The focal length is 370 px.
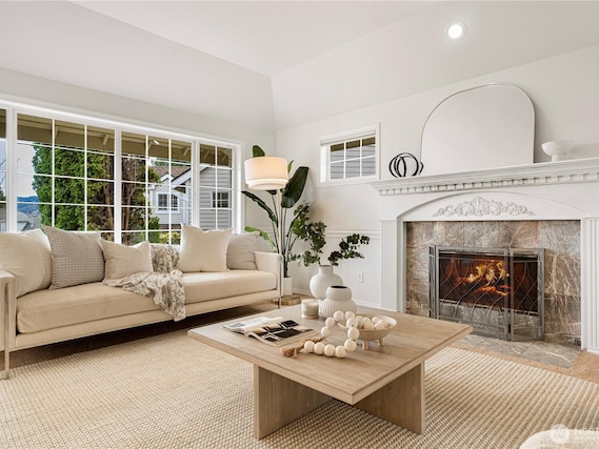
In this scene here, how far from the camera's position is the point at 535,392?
207 cm

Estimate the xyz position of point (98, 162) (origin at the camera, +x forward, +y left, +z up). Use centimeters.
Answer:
(394, 213, 66)

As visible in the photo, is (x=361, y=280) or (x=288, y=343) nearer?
(x=288, y=343)

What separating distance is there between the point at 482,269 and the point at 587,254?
81 centimetres

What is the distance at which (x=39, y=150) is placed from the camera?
3577 millimetres

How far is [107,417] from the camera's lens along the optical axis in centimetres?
186

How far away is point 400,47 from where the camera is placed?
3.50 metres

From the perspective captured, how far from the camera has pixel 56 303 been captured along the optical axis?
2593 mm

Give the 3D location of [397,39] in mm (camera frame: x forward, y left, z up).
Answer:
(3438, -928, 1754)

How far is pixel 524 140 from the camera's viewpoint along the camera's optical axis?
311 cm

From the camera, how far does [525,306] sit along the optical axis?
3.08 meters

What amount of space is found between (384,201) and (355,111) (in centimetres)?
125

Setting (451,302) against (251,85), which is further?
(251,85)

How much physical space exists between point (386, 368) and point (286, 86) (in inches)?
157

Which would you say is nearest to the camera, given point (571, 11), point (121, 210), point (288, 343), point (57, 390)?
point (288, 343)

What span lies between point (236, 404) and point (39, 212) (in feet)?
9.40

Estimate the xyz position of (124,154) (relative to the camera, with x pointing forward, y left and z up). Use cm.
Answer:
(413, 194, 79)

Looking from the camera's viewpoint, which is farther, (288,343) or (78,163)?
(78,163)

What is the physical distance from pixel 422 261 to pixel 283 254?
1.96 m

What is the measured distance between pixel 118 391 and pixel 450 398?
190cm

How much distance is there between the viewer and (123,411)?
1.93m

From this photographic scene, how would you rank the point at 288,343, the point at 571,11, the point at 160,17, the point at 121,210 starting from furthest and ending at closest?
1. the point at 121,210
2. the point at 160,17
3. the point at 571,11
4. the point at 288,343

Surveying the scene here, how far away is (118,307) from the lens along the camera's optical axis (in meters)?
2.88
